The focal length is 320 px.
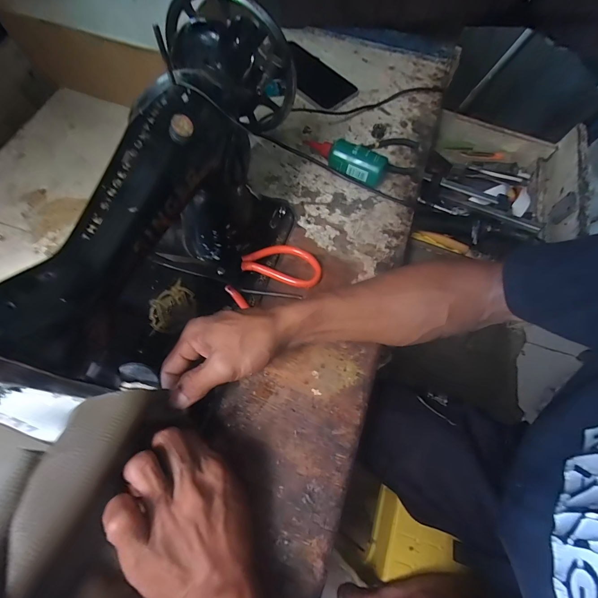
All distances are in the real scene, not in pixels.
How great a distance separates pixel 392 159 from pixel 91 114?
0.451m

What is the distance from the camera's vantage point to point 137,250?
23.1cm

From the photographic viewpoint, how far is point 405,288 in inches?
12.69

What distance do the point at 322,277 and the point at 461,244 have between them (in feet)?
0.979

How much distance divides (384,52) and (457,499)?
28.56 inches

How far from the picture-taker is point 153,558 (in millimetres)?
209

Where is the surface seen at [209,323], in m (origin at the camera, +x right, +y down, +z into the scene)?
(-0.079, 0.022, 0.282)

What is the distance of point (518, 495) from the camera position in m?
0.284

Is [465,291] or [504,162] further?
[504,162]

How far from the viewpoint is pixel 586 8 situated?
0.608m

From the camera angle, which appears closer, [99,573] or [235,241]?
[99,573]

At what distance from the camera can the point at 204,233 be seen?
36.5cm

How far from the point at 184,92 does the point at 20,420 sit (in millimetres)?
315

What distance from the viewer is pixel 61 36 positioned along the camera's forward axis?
415 mm

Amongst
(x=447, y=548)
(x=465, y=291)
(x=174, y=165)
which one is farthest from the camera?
(x=447, y=548)

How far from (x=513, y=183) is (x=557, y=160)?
4.15 inches

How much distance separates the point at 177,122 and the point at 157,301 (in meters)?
0.211

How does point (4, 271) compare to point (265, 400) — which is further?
point (4, 271)

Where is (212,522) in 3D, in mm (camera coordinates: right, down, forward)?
(-63, 161, 230)

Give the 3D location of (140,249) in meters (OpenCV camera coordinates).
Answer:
(-0.116, -0.036, 0.233)

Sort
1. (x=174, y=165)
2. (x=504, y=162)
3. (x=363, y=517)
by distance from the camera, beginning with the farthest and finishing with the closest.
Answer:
(x=363, y=517), (x=504, y=162), (x=174, y=165)

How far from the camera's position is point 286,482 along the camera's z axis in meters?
0.307

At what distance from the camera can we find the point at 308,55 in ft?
1.800
